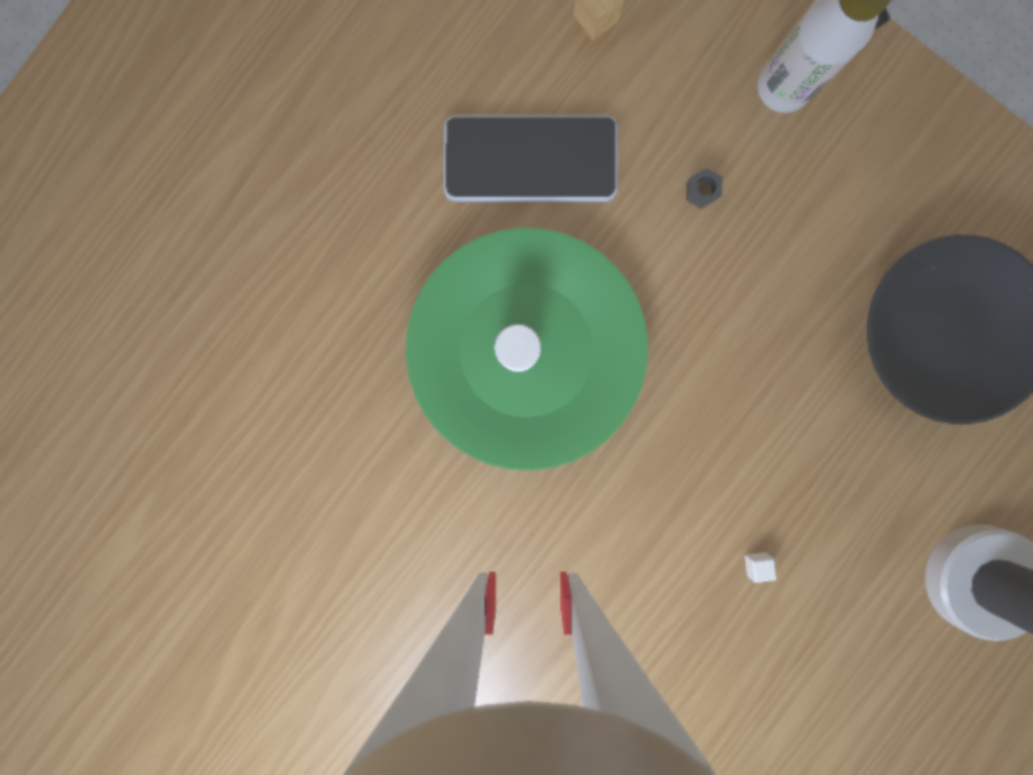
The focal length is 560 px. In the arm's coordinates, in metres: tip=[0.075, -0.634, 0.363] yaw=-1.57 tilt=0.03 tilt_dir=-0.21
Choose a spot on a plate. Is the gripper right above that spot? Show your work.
Plate: at (568, 370)
Going straight down, the gripper lands at: (525, 452)
Offset right in the image ≈ 0.038 m
Offset up in the image ≈ 0.067 m
Image right, in the arm's axes = (cos(yaw), sin(yaw)) = (cos(-1.57), sin(-1.57)) = (0.001, -1.000)
Image up, in the arm's axes = (-sin(yaw), cos(yaw)) = (1.000, 0.001)
Move = offset right * image right + offset up * image up = 0.038 * (0.001, -1.000) + 0.067 * (1.000, 0.001) = (0.067, -0.038) m
New position = tip + move = (0.075, -0.634) + (0.067, -0.038) = (0.142, -0.672) m
Length of the move = sqrt(0.067^2 + (-0.038)^2) = 0.077 m
Lined up (within 0.02 m)? 0.077 >= 0.02, so no
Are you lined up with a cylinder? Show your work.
Cylinder: at (517, 347)
Going straight down, the gripper lands at: (525, 452)
Offset right in the image ≈ -0.005 m
Offset up in the image ≈ 0.083 m
Image right, in the arm's axes = (cos(yaw), sin(yaw)) = (cos(-1.57), sin(-1.57)) = (0.001, -1.000)
Image up, in the arm's axes = (-sin(yaw), cos(yaw)) = (1.000, 0.001)
Move = offset right * image right + offset up * image up = -0.005 * (0.001, -1.000) + 0.083 * (1.000, 0.001) = (0.083, 0.005) m
New position = tip + move = (0.075, -0.634) + (0.083, 0.005) = (0.158, -0.629) m
Length of the move = sqrt(0.083^2 + 0.005^2) = 0.083 m
Lined up (within 0.02 m)? 0.083 >= 0.02, so no
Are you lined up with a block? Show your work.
Block: at (761, 567)
Going straight down, the gripper lands at: (525, 452)
Offset right in the image ≈ 0.191 m
Offset up in the image ≈ -0.094 m
Image right, in the arm's axes = (cos(yaw), sin(yaw)) = (cos(-1.57), sin(-1.57)) = (0.001, -1.000)
Image up, in the arm's axes = (-sin(yaw), cos(yaw)) = (1.000, 0.001)
Move = offset right * image right + offset up * image up = 0.191 * (0.001, -1.000) + (-0.094) * (1.000, 0.001) = (-0.094, -0.191) m
New position = tip + move = (0.075, -0.634) + (-0.094, -0.191) = (-0.019, -0.825) m
Length of the move = sqrt((-0.094)^2 + (-0.191)^2) = 0.213 m
Lined up (within 0.02 m)? 0.213 >= 0.02, so no
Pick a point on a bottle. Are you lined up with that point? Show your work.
Bottle: at (817, 50)
Going straight down, the gripper lands at: (525, 452)
Offset right in the image ≈ 0.205 m
Offset up in the image ≈ 0.285 m
Image right, in the arm's axes = (cos(yaw), sin(yaw)) = (cos(-1.57), sin(-1.57)) = (0.001, -1.000)
Image up, in the arm's axes = (-sin(yaw), cos(yaw)) = (1.000, 0.001)
Move = offset right * image right + offset up * image up = 0.205 * (0.001, -1.000) + 0.285 * (1.000, 0.001) = (0.285, -0.205) m
New position = tip + move = (0.075, -0.634) + (0.285, -0.205) = (0.360, -0.839) m
Length of the move = sqrt(0.285^2 + (-0.205)^2) = 0.351 m
Lined up (within 0.02 m)? 0.351 >= 0.02, so no
